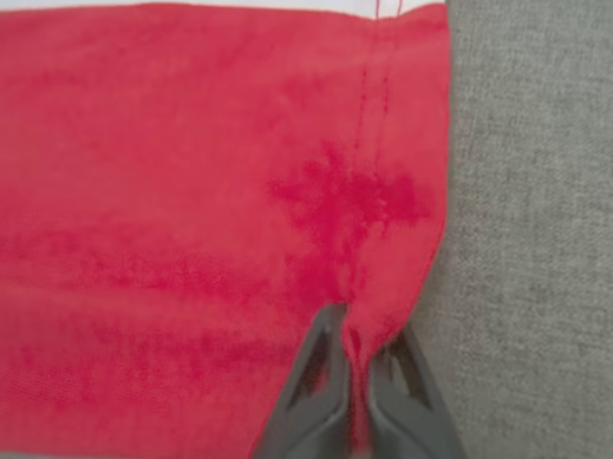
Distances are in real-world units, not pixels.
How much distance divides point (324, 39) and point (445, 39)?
29mm

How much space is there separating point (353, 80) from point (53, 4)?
8.5 cm

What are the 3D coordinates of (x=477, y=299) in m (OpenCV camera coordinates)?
(0.033, 0.013, 0.107)

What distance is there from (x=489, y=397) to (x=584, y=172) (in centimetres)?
5.1

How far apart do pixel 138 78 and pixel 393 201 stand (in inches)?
2.73

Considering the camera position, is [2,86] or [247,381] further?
[2,86]

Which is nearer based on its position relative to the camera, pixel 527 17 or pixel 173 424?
pixel 173 424

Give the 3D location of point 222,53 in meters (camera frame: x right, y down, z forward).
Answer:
(-0.019, -0.040, 0.139)

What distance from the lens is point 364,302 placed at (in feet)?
0.32

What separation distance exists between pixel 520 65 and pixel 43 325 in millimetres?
117

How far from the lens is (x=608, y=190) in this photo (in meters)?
0.11

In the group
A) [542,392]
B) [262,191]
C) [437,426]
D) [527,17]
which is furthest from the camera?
[527,17]

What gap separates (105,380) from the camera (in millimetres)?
114

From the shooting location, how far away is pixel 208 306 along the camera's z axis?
11.1 cm

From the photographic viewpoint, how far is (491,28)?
14.0 cm

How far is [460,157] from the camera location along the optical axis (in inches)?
4.83

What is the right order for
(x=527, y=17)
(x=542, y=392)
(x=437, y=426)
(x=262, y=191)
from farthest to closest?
1. (x=527, y=17)
2. (x=262, y=191)
3. (x=542, y=392)
4. (x=437, y=426)

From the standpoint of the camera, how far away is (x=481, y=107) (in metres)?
0.13

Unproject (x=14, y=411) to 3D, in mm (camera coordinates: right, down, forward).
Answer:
(-57, 36, 118)

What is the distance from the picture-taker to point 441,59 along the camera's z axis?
132 mm

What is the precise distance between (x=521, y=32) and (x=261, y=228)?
0.263 ft

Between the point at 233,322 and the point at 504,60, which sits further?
the point at 504,60

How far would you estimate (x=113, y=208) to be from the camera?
12.4cm
